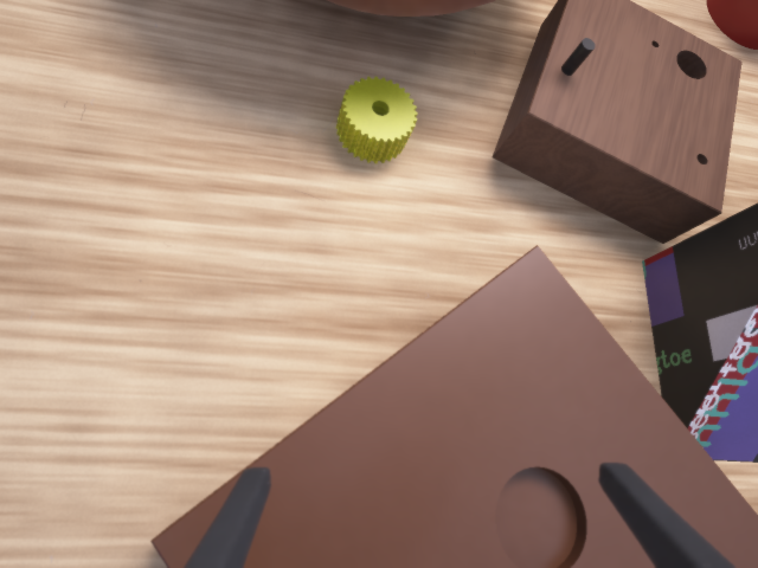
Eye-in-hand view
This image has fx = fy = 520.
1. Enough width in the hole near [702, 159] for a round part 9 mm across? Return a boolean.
False
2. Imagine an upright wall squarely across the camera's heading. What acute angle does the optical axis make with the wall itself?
23 degrees.
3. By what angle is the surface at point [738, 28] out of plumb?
2 degrees.
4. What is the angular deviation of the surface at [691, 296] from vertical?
0 degrees.
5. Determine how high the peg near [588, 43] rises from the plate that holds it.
16 mm.
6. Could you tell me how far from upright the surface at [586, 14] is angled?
90 degrees.
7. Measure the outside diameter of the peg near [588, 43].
6 mm.
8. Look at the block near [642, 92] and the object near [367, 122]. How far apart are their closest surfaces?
43 mm.
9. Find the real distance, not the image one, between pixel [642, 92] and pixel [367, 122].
128 mm.
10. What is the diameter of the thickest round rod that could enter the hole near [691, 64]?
17 mm.
